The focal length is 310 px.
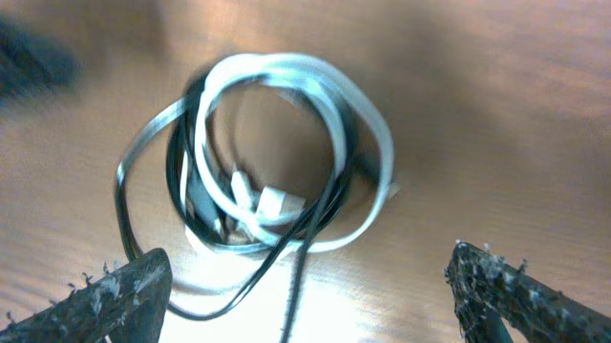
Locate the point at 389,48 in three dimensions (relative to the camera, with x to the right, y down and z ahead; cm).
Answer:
(5.7, -7.9, 20.0)

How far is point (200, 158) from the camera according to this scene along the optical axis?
18.9 cm

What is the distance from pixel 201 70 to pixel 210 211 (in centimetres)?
9.4

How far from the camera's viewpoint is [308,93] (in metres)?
0.198

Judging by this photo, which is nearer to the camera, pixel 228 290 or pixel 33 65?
pixel 33 65

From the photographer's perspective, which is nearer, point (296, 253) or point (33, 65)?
point (33, 65)

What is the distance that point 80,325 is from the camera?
6.3 cm

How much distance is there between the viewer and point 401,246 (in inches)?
7.11

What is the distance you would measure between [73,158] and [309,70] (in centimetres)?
16.3

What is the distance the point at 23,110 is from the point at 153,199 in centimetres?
11.1

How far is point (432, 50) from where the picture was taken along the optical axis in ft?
0.651

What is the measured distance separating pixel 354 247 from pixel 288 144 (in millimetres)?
74

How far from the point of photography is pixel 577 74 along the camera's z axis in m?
0.191

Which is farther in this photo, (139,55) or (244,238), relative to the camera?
(139,55)

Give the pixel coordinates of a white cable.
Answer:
[287,70]

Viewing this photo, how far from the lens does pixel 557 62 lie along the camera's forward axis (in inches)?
7.60

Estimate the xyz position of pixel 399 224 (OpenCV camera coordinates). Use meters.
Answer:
(0.057, 0.032, 0.183)

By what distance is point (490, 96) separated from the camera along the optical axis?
192mm
